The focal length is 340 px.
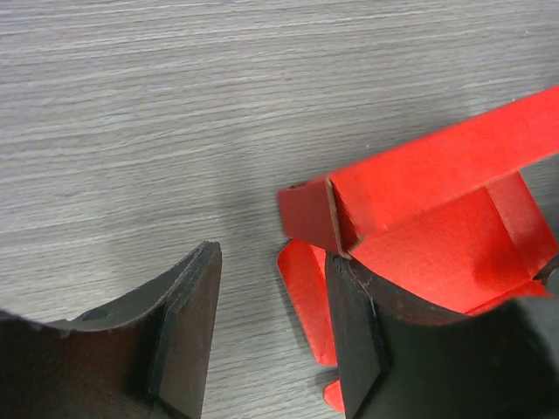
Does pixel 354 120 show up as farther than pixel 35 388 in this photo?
Yes

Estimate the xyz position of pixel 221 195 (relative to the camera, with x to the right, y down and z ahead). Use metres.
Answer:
(-0.032, -0.008, 0.188)

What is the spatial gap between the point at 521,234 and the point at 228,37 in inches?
8.37

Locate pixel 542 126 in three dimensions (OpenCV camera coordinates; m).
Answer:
(0.097, -0.032, 0.126)

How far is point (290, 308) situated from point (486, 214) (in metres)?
0.132

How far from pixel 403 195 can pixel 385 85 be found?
0.113 meters

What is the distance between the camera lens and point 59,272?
17.3 cm

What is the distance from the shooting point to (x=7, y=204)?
172 mm

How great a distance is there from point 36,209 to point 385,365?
18.3cm

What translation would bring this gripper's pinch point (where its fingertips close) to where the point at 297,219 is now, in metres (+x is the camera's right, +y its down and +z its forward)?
(0.012, -0.014, 0.015)

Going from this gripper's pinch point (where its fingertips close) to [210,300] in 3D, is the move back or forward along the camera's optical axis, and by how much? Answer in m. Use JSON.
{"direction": "back", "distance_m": 0.024}

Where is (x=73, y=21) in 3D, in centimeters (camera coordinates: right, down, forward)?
(-11.2, -10.3, 18.4)

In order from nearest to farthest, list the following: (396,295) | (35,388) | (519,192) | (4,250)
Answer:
(35,388) → (396,295) → (4,250) → (519,192)

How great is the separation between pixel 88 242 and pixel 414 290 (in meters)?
0.180

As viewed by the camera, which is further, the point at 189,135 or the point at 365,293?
the point at 189,135

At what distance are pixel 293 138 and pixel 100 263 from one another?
0.123m

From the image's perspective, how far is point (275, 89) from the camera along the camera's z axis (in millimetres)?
197

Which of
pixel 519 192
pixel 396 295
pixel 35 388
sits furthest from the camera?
pixel 519 192

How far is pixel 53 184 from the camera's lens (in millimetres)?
176

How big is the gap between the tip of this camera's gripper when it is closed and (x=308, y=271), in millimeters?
45

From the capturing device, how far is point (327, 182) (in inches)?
4.98

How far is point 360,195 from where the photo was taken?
123 millimetres

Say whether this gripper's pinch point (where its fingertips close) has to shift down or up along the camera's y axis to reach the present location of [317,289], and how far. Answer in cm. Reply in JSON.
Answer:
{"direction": "down", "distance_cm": 2.4}

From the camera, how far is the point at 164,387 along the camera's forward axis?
7.4cm

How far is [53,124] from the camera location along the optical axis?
0.178m

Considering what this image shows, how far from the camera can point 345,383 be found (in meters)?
0.108
